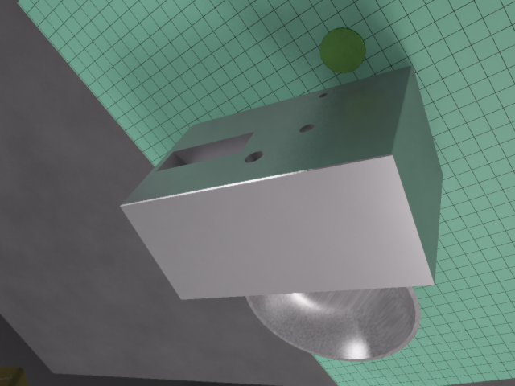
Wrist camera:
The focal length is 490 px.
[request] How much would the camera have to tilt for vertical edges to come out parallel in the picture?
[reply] 49°
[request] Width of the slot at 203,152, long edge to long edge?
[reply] 0.02 m
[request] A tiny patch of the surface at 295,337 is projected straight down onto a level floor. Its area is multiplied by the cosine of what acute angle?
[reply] 60°
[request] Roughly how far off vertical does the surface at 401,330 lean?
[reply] 33°
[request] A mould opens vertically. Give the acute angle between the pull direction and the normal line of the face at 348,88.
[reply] 90°
